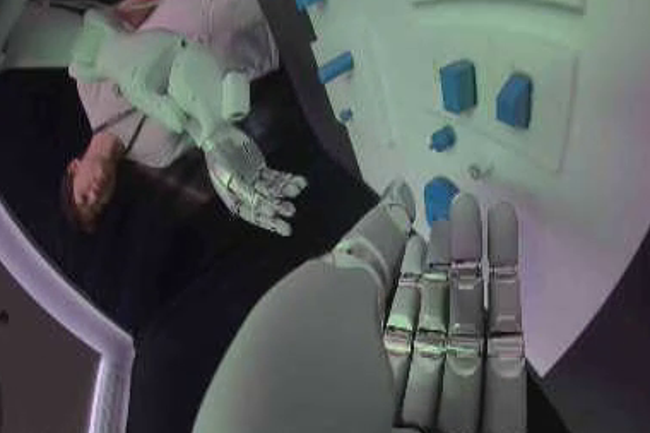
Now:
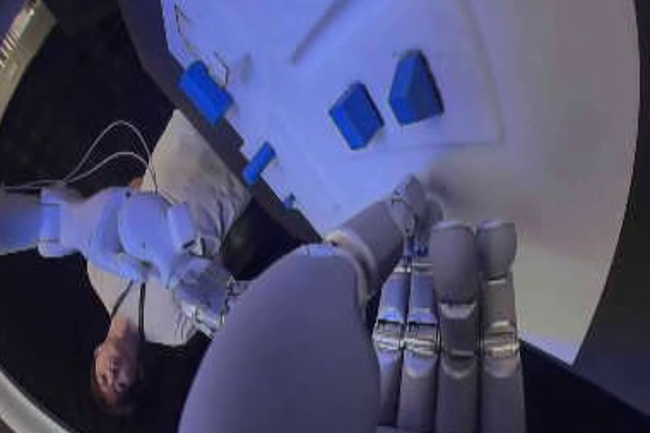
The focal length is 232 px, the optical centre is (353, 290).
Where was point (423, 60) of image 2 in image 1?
[530, 87]
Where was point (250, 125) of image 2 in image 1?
[336, 29]
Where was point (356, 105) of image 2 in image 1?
[466, 80]
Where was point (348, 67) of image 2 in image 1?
[466, 45]
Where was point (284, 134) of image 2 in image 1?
[371, 55]
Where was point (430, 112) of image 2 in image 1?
[519, 123]
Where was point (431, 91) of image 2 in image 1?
[526, 110]
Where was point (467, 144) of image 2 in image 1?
[533, 161]
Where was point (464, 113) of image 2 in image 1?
[541, 139]
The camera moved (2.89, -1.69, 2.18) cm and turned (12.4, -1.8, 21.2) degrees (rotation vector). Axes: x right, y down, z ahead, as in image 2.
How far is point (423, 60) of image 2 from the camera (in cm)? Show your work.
Match in image 1: (530, 87)
Lens distortion: too large to triangulate
Depth by eye ≈ 6.5 cm
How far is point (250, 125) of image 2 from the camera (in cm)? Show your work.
Match in image 1: (336, 29)
Lens distortion: too large to triangulate
Depth by eye ≈ 23.2 cm
